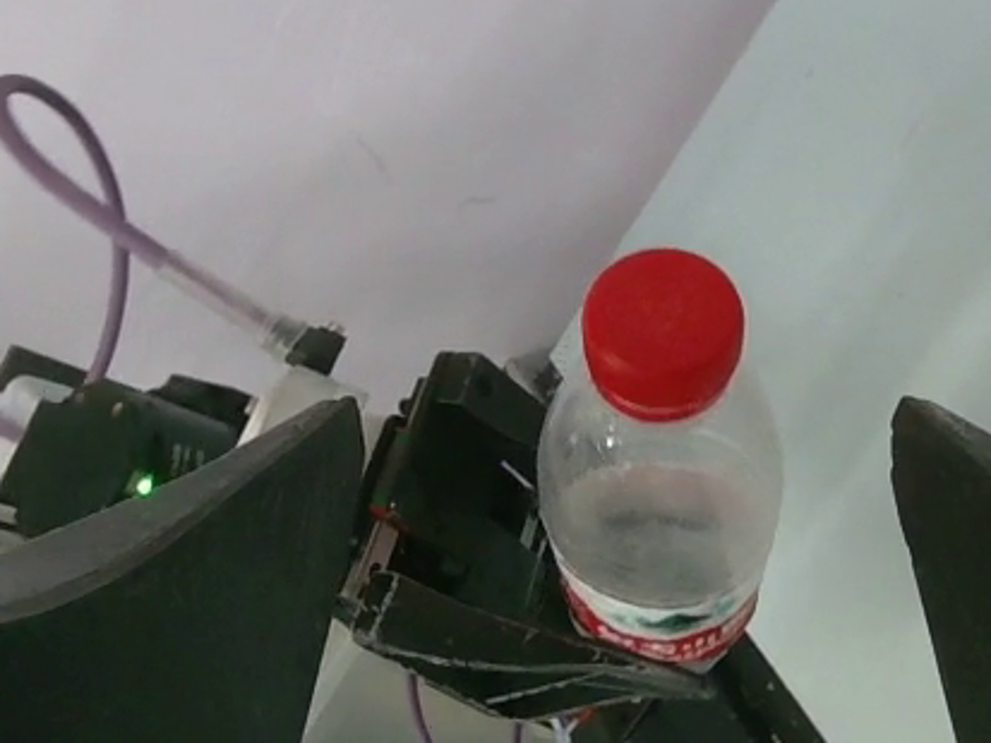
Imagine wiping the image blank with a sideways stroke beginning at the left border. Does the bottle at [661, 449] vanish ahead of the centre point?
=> No
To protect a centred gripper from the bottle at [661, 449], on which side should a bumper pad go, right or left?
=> Right
